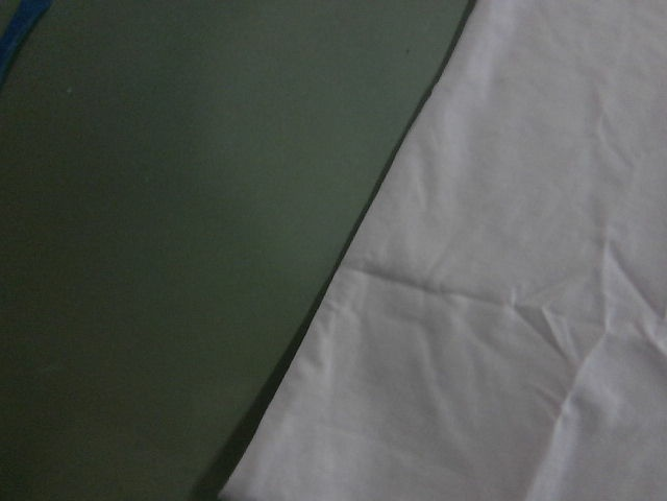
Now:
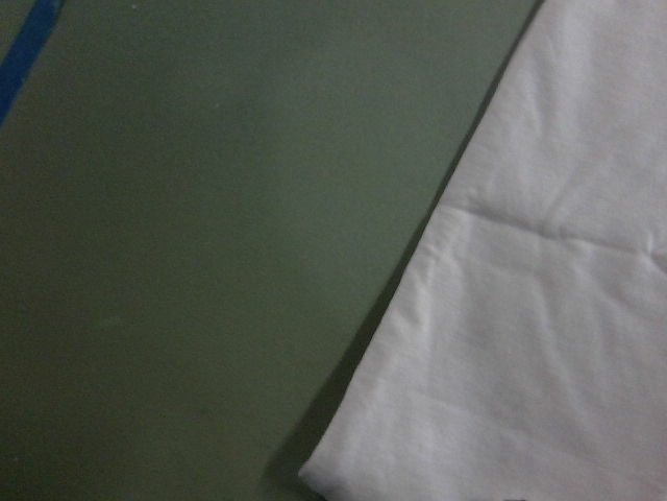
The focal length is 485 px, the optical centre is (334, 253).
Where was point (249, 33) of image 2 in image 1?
[191, 64]
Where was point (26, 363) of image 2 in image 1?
out of view
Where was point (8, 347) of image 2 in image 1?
out of view
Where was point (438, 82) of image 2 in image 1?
[366, 115]
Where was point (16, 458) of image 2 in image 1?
out of view
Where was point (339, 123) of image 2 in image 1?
[275, 151]
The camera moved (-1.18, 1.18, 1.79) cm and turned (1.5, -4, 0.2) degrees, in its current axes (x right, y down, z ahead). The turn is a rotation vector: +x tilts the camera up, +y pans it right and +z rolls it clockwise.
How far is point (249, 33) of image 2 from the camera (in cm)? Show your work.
In image 1: (191, 64)
Lens distortion: small
Without the rotation = (191, 64) rotated by (-1.5, 4, -0.2) degrees = (228, 82)
Shift in y = 82 - 33 = 49 px
Pixels from centre = 82 - 253 = -171 px
Depth = (focal length × move down - pixels from centre × move ahead) / shift = (485 × 1.18 - (-171) × 1.79) / 49 = (572.3 - (-306.09)) / 49 = 878.39 / 49 = 17.9 cm
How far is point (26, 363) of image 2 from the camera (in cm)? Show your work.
In image 1: out of view, so can't triangulate
Estimated depth ≈ 17.1 cm
